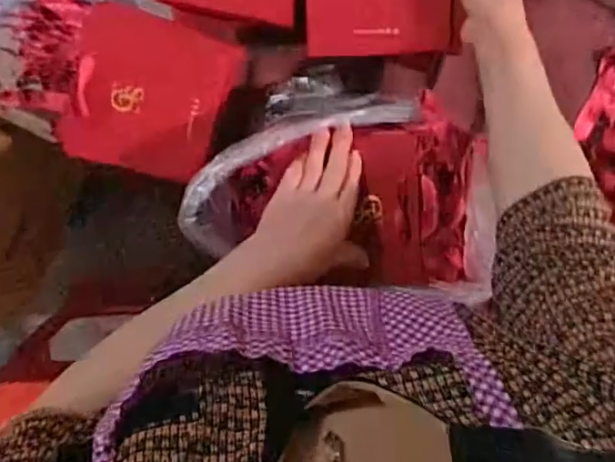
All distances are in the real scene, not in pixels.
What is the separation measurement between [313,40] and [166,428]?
423 mm

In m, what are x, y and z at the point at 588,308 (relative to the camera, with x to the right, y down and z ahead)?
(0.165, 0.046, 0.332)

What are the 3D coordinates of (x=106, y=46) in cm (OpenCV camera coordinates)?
(-19.6, -18.0, 55.3)

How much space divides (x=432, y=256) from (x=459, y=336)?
0.196 meters

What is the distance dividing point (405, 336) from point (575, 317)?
0.326ft

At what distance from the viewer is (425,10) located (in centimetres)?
55.5

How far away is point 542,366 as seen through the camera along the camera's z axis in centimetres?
29.5

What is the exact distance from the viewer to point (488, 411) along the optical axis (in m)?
0.263

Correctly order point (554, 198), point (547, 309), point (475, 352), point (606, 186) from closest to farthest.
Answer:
point (475, 352)
point (547, 309)
point (554, 198)
point (606, 186)

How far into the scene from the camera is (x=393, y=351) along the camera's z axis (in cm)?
33.8

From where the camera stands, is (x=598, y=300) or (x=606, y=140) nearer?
(x=598, y=300)

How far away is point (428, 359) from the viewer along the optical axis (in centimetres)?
30.6

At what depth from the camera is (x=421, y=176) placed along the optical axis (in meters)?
0.531

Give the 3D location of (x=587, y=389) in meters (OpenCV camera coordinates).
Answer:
(0.133, 0.075, 0.268)

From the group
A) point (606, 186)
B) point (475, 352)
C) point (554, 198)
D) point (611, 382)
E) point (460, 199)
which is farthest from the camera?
point (606, 186)

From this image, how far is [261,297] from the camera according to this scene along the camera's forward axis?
0.387 m

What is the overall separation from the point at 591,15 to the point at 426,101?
24.1 centimetres

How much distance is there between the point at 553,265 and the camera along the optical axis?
39.2cm

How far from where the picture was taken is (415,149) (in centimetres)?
53.2

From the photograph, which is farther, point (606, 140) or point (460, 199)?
point (606, 140)

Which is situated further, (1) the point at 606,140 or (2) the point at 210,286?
(1) the point at 606,140

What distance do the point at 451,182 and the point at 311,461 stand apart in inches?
13.02

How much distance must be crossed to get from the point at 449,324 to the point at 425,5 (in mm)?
343
